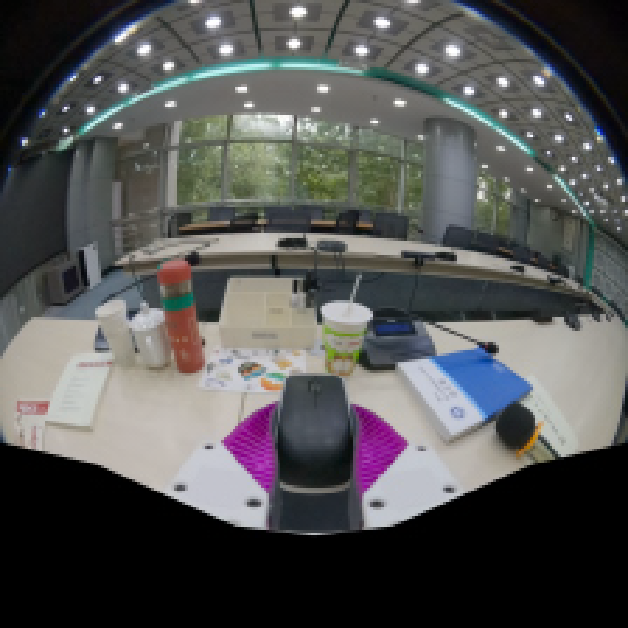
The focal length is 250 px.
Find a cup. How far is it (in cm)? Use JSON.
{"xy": [346, 323], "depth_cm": 41.0}
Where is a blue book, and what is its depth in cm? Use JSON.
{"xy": [463, 391], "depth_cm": 39.4}
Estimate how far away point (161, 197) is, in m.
3.956
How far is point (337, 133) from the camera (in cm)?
422.6
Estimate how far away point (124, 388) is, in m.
0.369
